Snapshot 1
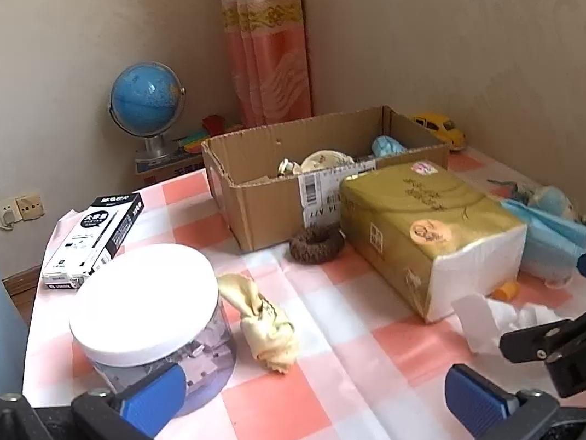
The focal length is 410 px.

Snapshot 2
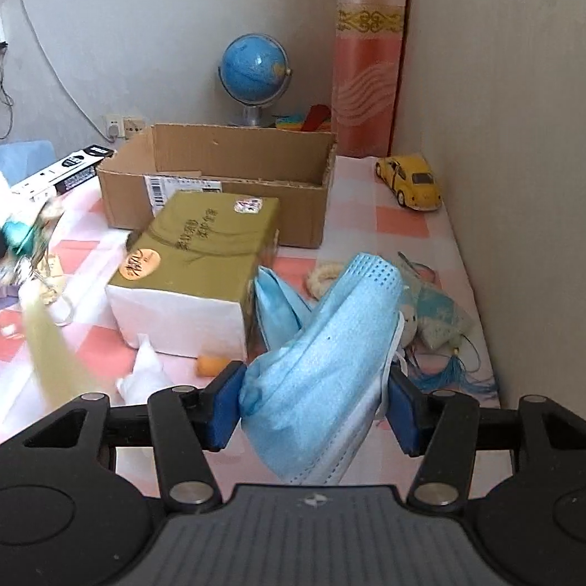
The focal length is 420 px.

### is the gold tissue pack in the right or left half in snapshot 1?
right

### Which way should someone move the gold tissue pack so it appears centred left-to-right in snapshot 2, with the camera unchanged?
right

